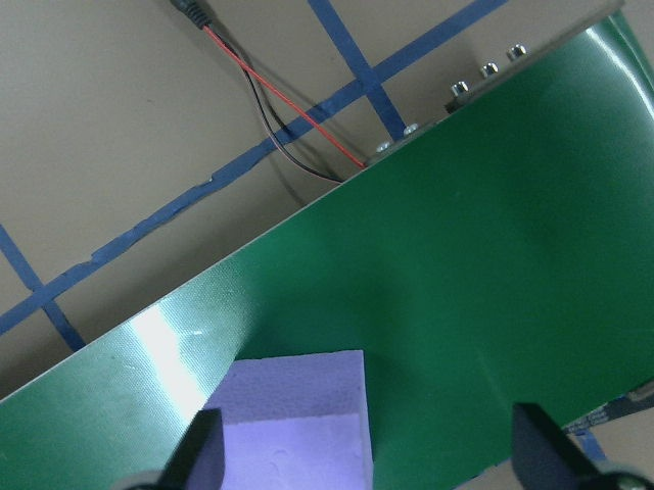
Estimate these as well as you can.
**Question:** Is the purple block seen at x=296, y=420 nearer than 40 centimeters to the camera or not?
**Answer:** Yes

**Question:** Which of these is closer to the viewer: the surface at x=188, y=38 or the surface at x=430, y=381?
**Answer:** The surface at x=430, y=381

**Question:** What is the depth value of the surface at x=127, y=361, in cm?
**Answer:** 22.3 centimeters

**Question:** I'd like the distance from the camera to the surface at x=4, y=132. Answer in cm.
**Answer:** 28.0 centimeters

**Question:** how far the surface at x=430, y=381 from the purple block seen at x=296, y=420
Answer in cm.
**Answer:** 7.7 centimeters

